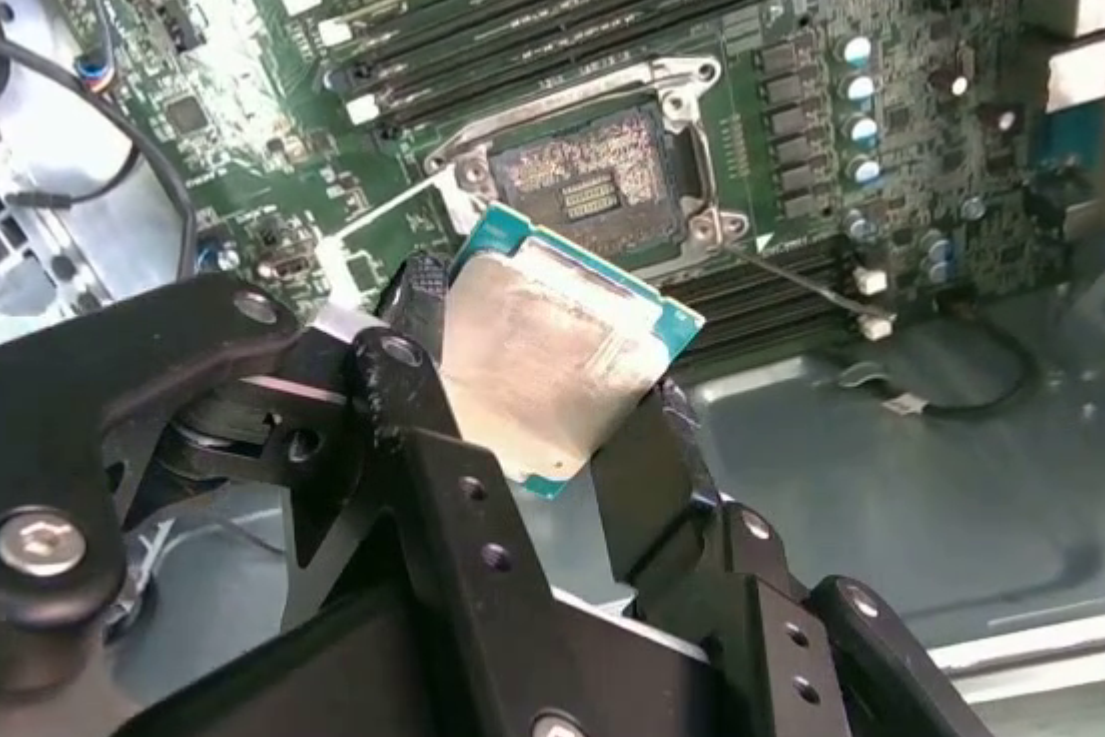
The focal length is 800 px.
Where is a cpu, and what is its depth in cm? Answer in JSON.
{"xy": [547, 355], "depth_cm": 14.4}
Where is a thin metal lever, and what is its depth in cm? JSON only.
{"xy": [827, 293], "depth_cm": 29.6}
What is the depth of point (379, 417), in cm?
9.7
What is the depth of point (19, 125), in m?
0.29
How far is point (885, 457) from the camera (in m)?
0.27
